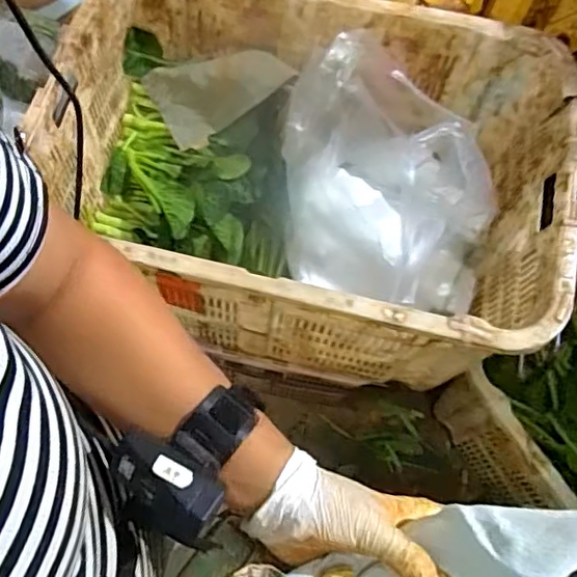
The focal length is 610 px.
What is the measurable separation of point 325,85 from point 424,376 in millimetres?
437

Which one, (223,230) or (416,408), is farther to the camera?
(416,408)

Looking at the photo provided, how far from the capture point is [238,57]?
0.948 m

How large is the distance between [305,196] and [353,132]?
0.117 m

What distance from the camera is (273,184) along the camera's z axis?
1.041 meters

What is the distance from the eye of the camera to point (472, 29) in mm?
875

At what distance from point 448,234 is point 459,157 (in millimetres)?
143

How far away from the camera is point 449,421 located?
4.235 ft

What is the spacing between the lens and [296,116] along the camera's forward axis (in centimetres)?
82.4

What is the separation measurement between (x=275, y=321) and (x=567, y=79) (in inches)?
19.97

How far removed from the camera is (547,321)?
0.696m

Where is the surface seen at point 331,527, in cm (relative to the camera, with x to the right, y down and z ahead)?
(2.4, 14.2, 36.8)

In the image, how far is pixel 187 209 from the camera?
924mm

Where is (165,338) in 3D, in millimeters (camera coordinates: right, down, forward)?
(-82, 33, 392)

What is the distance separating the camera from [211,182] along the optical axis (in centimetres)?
96.3

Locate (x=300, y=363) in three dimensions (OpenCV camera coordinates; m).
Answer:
(0.015, 0.119, 0.979)

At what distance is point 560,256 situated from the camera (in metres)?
0.741

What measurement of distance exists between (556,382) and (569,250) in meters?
0.587

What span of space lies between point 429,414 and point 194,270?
2.745 feet

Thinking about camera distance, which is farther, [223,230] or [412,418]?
[412,418]
